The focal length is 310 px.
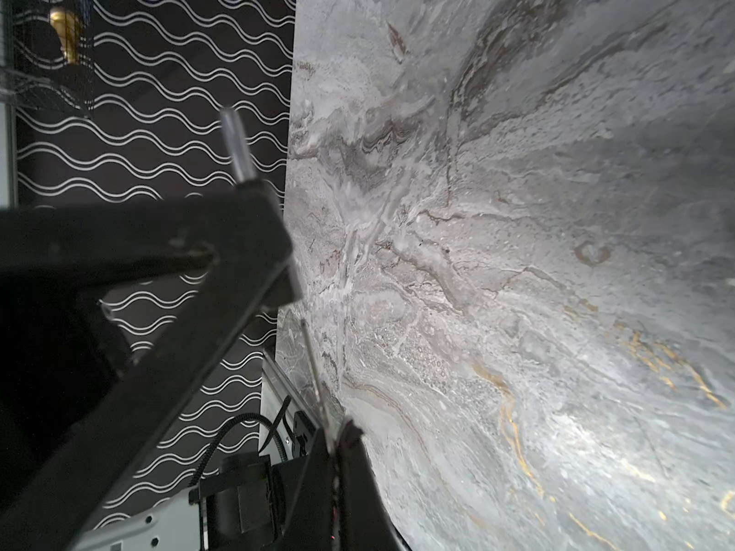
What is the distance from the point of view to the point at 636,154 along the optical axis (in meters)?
0.15

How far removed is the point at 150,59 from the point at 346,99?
35.0 centimetres

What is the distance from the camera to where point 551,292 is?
18.0 cm

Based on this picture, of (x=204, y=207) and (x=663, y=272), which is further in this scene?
(x=663, y=272)

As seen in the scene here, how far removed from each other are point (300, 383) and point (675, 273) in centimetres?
43.2

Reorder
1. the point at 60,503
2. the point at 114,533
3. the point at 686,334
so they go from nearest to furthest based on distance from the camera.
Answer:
the point at 60,503 < the point at 686,334 < the point at 114,533

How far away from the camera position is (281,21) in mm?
551

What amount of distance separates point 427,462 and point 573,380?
13.5cm

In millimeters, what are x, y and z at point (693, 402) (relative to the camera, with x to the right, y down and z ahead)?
(129, 47, 139)

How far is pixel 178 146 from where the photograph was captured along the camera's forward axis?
1.590ft

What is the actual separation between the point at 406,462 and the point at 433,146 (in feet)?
0.82

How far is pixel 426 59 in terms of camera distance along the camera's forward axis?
0.26m

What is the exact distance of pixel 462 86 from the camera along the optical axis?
22.6cm

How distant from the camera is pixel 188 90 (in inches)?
18.95

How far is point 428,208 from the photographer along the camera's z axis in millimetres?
253

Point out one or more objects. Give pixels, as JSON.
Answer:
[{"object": "key", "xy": [313, 373]}]

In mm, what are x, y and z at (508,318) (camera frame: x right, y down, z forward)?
(85, 24, 200)

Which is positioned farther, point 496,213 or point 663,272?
point 496,213
